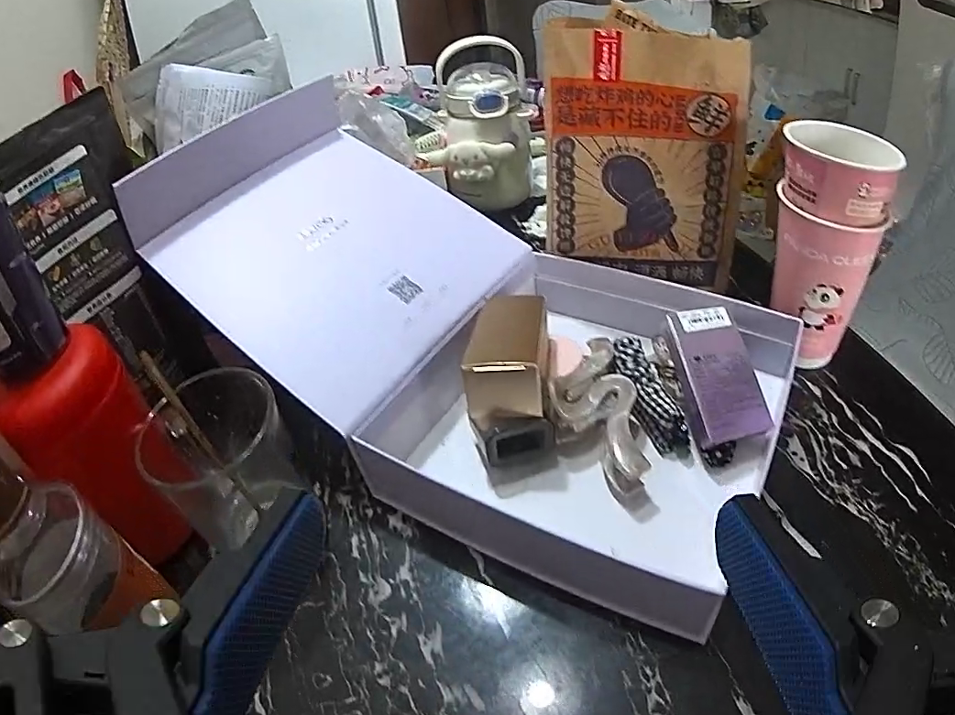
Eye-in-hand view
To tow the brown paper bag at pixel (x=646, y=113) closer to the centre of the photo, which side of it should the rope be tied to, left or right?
left
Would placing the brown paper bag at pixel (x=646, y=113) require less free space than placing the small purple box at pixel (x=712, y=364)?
no
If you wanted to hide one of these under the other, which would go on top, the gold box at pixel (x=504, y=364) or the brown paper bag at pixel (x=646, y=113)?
the brown paper bag
